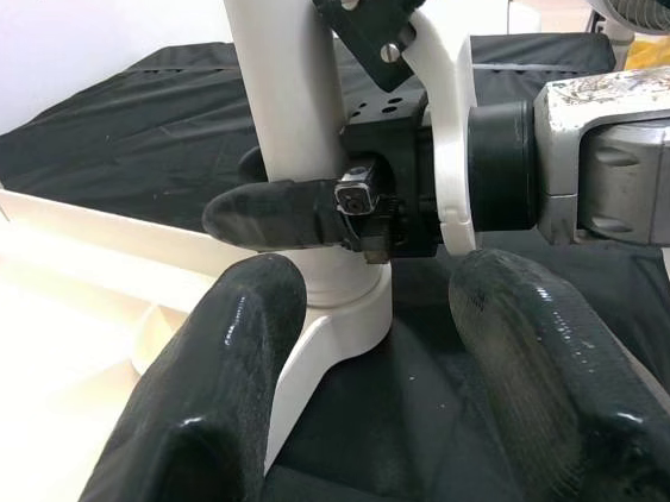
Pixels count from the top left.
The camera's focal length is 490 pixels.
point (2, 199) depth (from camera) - 14 in
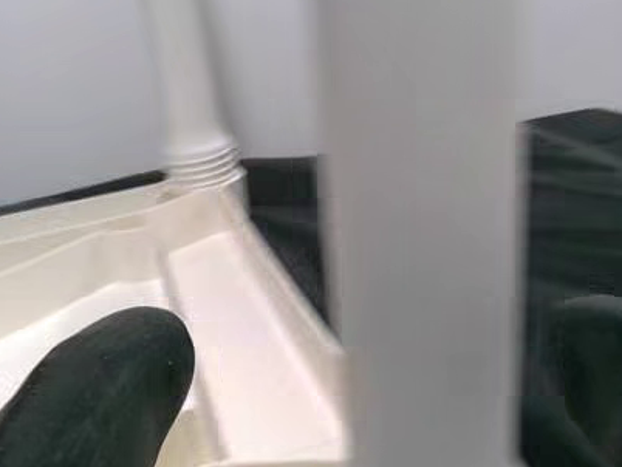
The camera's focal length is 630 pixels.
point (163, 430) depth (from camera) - 4 in
